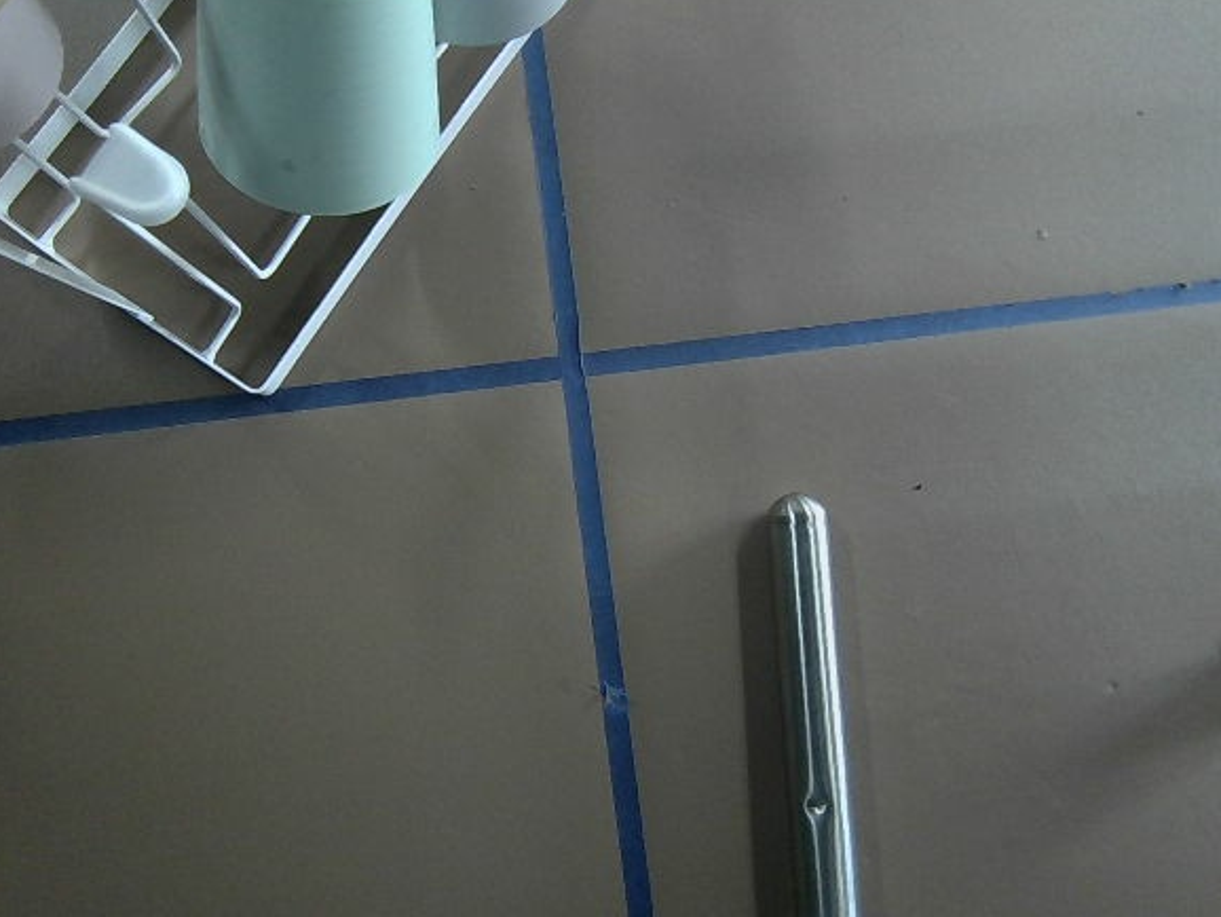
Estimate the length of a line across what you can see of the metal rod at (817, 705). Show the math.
Physical span ≈ 2.2 cm
Endpoints: (785, 708), (842, 704)
Span in pixels = √((842 − 785)² + (708 − 704)²) = 57 px
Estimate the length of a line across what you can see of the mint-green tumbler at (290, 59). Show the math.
Physical span ≈ 6.5 cm
Endpoints: (199, 59), (434, 59)
Span in pixels = 434 − 199 = 235 px
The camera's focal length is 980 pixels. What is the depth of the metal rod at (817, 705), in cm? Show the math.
Depth = focal length × physical span / span in pixels = 980 × 2.2 / 57 = 37.8 cm
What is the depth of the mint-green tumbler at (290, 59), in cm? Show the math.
Depth = focal length × physical span / span in pixels = 980 × 6.5 / 235 = 27.1 cm
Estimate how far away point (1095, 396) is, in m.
0.41
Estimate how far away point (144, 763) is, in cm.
37.8
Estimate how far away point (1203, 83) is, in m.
0.43
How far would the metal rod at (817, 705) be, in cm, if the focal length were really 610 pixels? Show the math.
Depth = focal length × physical span / span in pixels = 610 × 2.2 / 57 = 23.5 cm
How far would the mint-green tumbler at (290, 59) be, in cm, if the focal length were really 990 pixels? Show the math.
Depth = focal length × physical span / span in pixels = 990 × 6.5 / 235 = 27.4 cm
